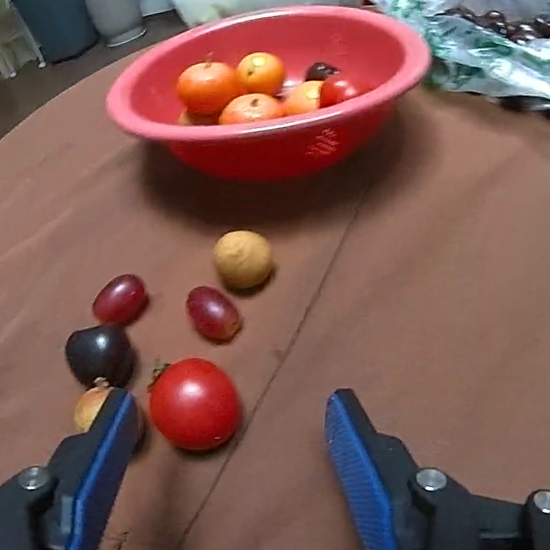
Give a pixel on a tan round fruit, and its distance along the optical axis in centimeters. x=242, y=259, 17.7 cm
At which pixel can you see the red bowl, and how far away, in centimeters? x=268, y=104, 22.9 cm
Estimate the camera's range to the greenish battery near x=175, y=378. greenish battery not found
At which pixel can you see a dark plum, and how far away, in centimeters? x=98, y=354, 16.3 cm
